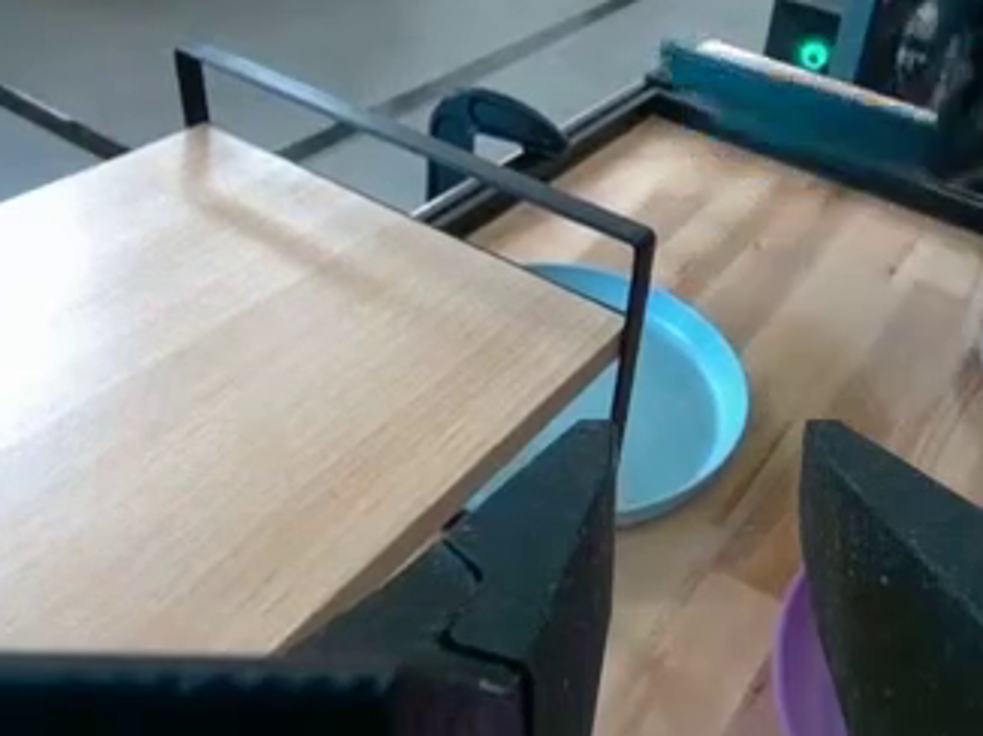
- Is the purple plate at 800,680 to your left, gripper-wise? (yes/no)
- No.
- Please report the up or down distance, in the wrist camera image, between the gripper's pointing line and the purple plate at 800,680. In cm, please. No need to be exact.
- Down by 20 cm.
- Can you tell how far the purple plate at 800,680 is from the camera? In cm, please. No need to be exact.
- Approximately 36 cm.
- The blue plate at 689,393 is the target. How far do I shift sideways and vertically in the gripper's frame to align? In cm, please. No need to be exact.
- Right by 2 cm, down by 17 cm.
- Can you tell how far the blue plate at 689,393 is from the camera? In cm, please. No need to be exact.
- Approximately 51 cm.
